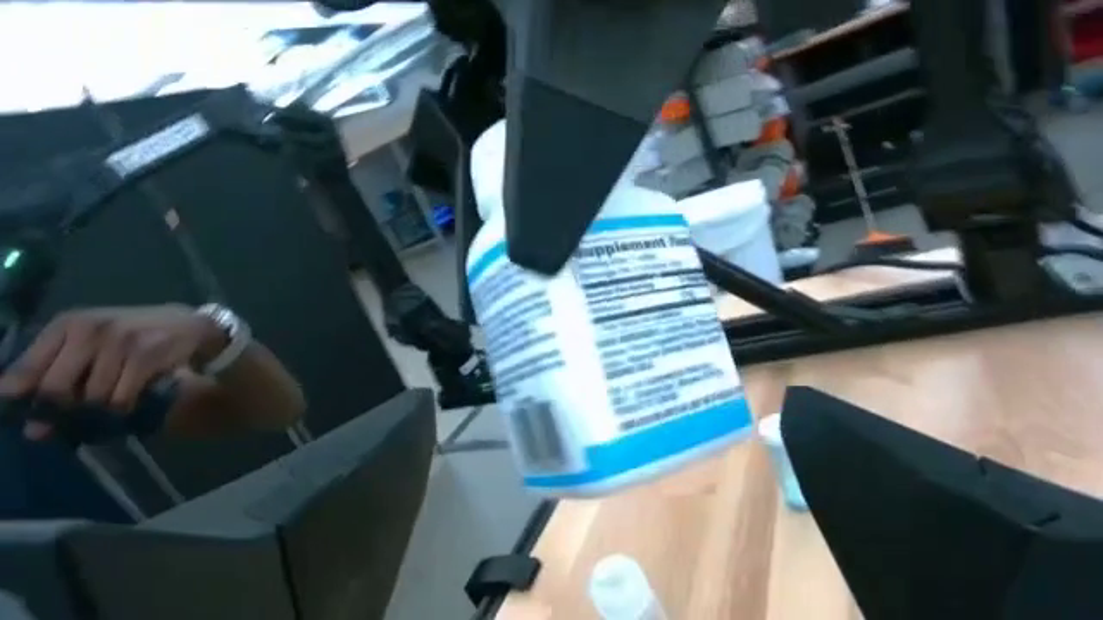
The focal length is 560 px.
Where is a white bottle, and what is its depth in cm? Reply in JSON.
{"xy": [623, 402], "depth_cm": 10.7}
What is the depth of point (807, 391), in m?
0.100
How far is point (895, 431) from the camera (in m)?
0.082
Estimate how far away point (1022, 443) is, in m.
0.341
